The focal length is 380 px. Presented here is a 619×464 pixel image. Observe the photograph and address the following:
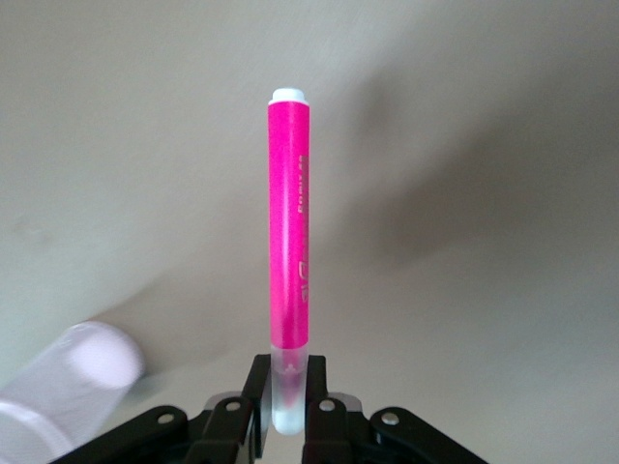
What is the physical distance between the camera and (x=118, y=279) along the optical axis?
31.9 centimetres

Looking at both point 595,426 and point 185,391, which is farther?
point 185,391

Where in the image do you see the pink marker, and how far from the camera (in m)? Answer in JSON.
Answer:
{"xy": [289, 232], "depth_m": 0.127}

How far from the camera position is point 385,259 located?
0.264 m

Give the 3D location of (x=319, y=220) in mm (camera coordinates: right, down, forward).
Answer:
(5, -11, 260)

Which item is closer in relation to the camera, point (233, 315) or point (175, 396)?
point (233, 315)

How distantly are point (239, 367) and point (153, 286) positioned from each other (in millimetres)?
105

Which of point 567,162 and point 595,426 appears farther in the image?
point 595,426

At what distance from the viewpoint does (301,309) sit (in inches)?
5.36

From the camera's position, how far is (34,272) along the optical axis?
33.3 centimetres

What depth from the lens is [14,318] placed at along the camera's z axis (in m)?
0.365

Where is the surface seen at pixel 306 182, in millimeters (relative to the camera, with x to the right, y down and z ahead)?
(-2, -18, 127)

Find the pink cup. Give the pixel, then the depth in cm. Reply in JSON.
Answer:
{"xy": [70, 387], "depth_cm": 29.9}

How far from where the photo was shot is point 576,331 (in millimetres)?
262

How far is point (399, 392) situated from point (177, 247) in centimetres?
22.0

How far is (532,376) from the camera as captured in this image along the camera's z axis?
0.285m

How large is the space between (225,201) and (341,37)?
0.428 ft

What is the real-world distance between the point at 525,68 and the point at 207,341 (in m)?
0.307

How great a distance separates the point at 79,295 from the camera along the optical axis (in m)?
0.336
